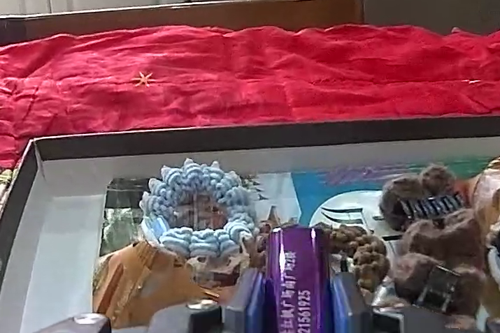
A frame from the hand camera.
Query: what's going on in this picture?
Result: a gripper is holding something purple with white writing over a dark-rimmed box of hair accessories, with a red cloth behind it.
Query: Quick one: is the pale blue crocheted scrunchie at (x=194, y=213) under 100mm wide?
Result: Yes.
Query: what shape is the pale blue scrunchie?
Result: a round ring
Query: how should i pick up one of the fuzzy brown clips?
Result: gently, without crushing the fuzz
